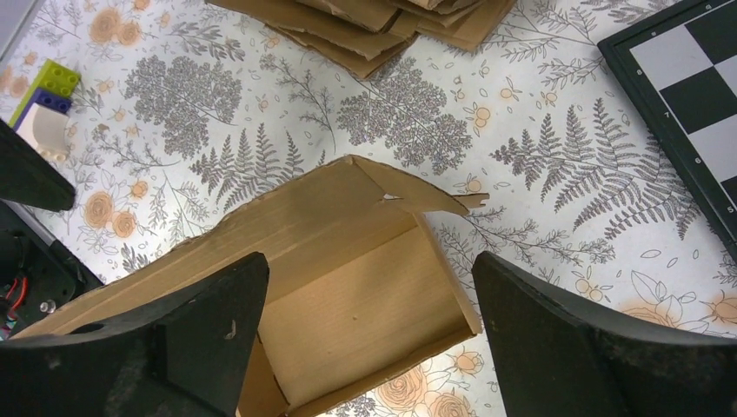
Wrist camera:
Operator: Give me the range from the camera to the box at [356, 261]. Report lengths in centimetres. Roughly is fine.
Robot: Approx. 31 centimetres.
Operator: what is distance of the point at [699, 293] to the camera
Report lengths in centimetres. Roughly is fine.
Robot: Approx. 25 centimetres.
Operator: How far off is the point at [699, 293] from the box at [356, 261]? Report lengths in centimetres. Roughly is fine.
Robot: Approx. 24 centimetres.
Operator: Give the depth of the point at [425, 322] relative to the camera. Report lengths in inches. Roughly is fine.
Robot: Approx. 11 inches.
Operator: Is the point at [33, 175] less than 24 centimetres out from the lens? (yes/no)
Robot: Yes.
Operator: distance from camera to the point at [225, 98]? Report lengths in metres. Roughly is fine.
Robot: Approx. 0.37 metres.
